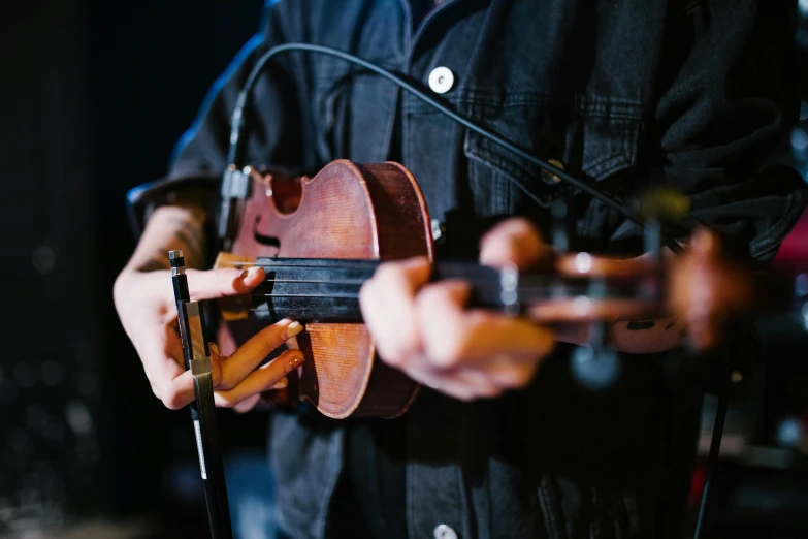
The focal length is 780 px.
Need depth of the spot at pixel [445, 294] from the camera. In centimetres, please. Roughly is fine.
About 34 cm from the camera.
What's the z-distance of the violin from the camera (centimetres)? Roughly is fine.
The depth is 40 cm.
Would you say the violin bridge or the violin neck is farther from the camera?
Farther: the violin bridge
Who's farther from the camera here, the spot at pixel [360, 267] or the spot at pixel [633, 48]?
The spot at pixel [633, 48].
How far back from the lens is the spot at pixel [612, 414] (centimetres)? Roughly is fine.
The spot at pixel [612, 414] sits about 49 cm away.
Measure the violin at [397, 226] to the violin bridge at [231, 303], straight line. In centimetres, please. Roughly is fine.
My estimate is 16 cm.
